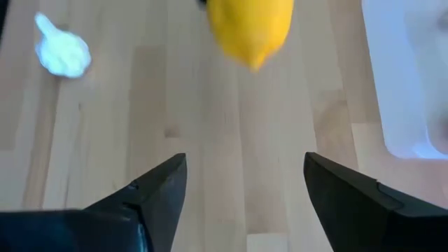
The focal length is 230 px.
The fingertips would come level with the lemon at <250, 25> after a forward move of 0.04 metres.
